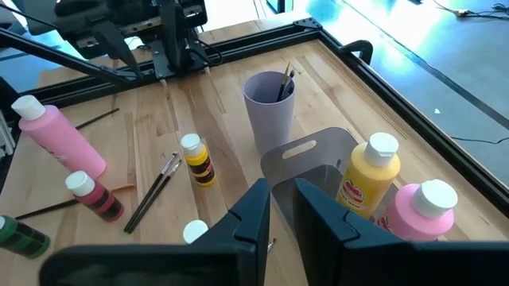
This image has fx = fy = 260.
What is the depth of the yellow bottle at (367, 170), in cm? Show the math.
True size ≈ 4.5 cm
Edges: (350, 160), (390, 184)
Size in pixels = sqrt((390 - 350)^2 + (184 - 160)^2) = 47 px
Distance = focal length * true size / size in pixels = 260 * 4.5 / 47 = 24.9 cm
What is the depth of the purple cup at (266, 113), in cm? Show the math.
True size ≈ 6.5 cm
Edges: (247, 113), (292, 113)
Size in pixels = 292 - 247 = 45 px
Distance = focal length * true size / size in pixels = 260 * 6.5 / 45 = 37.6 cm
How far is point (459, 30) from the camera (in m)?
2.203
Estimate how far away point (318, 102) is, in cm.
52.5
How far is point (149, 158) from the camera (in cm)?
46.1
